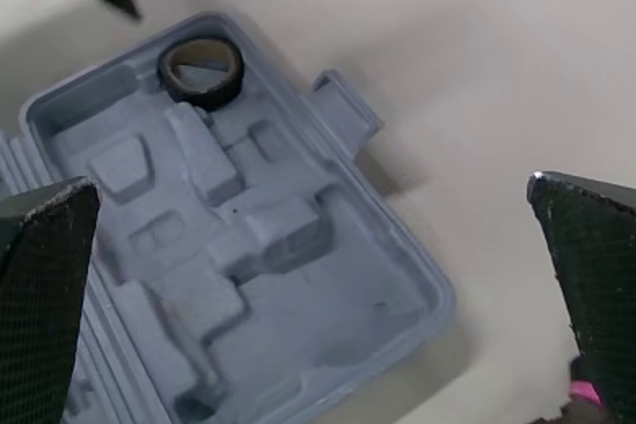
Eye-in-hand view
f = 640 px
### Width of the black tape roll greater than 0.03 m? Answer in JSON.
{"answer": true}

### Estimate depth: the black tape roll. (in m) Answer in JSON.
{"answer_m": 0.340}

